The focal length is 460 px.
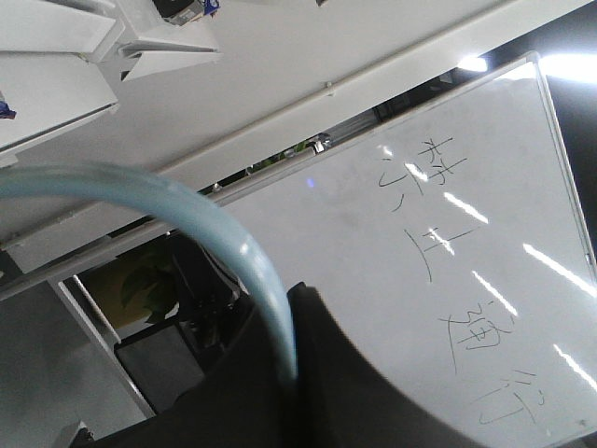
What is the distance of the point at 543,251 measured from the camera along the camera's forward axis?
45.47 inches

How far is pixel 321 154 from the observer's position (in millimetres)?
1055

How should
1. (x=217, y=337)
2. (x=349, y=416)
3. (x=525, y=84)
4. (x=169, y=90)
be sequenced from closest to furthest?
(x=349, y=416), (x=217, y=337), (x=525, y=84), (x=169, y=90)

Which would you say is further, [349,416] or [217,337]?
[217,337]

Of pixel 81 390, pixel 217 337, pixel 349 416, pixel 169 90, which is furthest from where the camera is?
pixel 81 390

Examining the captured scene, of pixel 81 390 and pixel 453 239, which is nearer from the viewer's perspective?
pixel 453 239

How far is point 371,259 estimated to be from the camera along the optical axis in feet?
3.763

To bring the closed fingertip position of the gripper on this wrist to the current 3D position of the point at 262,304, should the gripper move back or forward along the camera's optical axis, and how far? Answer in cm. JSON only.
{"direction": "back", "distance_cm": 2.8}

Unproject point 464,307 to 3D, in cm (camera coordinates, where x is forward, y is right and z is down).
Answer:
(118.8, 45.5, 26.5)

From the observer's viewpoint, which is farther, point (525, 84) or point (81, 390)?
point (81, 390)

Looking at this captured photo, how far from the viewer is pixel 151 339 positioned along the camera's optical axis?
3.959 feet

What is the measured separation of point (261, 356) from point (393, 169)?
1.034 metres

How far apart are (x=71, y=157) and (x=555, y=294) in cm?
134.2

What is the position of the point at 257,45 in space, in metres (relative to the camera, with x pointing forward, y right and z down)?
(1.241, -0.076, -0.426)

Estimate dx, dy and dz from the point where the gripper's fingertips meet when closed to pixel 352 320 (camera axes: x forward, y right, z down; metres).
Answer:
(1.082, 0.171, 0.273)

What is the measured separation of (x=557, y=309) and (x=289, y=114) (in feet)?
2.878

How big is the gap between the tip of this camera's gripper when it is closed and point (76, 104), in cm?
92.4

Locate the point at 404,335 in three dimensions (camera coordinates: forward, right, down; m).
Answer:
(1.210, 0.308, 0.344)

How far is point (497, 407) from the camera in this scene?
128.1cm

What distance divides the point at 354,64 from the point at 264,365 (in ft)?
4.227

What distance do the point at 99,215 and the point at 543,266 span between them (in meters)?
1.242

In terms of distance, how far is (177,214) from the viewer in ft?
0.280

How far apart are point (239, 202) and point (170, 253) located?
69.7 centimetres

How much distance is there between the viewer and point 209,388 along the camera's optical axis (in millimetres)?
74

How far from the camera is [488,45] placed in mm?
1295

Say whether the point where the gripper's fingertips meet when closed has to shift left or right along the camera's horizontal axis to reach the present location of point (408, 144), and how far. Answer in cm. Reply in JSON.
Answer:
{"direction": "right", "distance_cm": 28.0}

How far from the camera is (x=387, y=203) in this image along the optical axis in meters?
1.105
